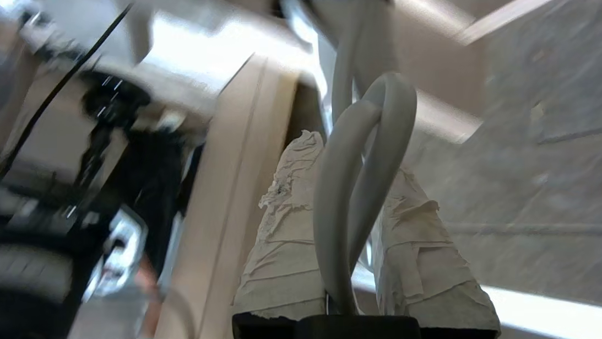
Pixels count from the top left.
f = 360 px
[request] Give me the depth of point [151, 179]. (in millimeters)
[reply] About 1551 millimetres
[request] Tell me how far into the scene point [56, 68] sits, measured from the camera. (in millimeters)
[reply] About 1352 millimetres
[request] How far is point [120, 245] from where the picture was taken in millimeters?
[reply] About 323 millimetres
